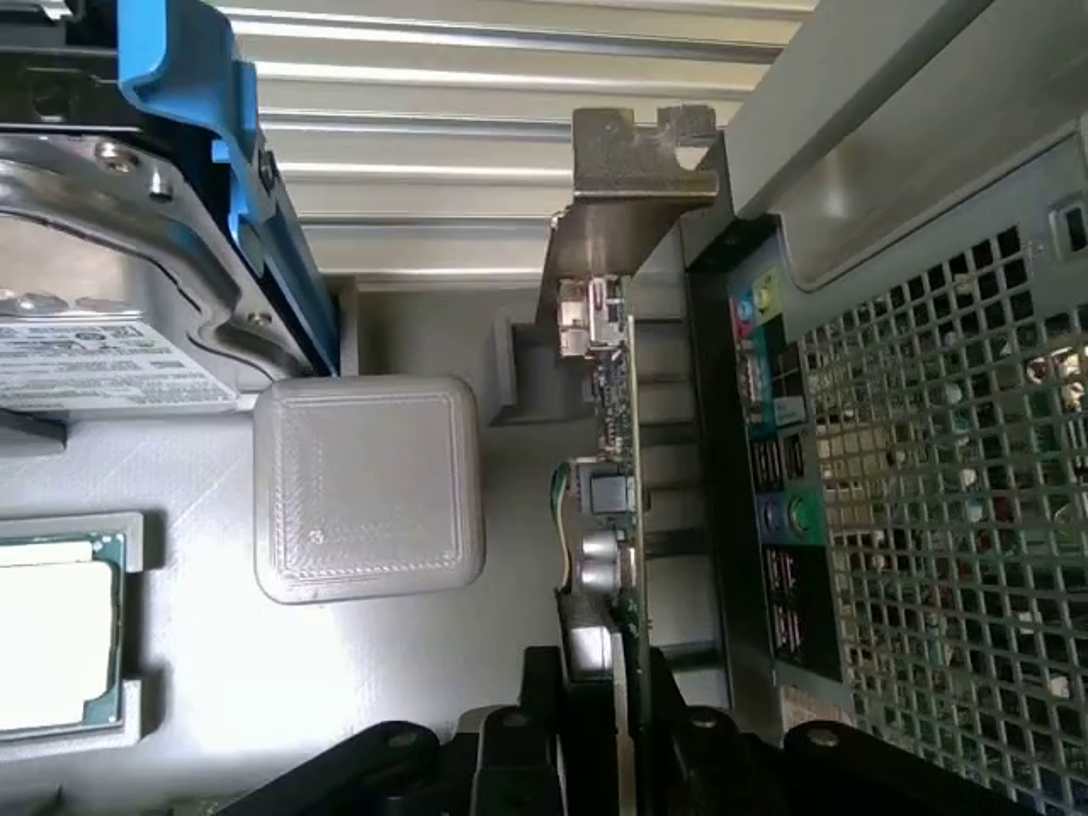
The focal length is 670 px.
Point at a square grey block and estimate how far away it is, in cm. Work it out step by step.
Position in the image: (366, 485)
Edge pixels: (254, 495), (479, 481)
Span in the image = sqrt((479 - 254)**2 + (495 - 481)**2) = 225 px
True span ~ 2.9 cm
Depth = focal length * true span / span in the image = 670 * 2.9 / 225 = 8.6 cm
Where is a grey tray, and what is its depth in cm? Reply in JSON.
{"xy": [427, 682], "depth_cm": 21.3}
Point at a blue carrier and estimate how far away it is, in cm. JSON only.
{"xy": [177, 72], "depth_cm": 7.7}
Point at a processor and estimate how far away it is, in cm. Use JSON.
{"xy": [51, 631], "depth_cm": 18.7}
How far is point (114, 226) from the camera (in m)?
0.092
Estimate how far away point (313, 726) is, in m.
0.205
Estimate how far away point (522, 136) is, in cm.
25.7
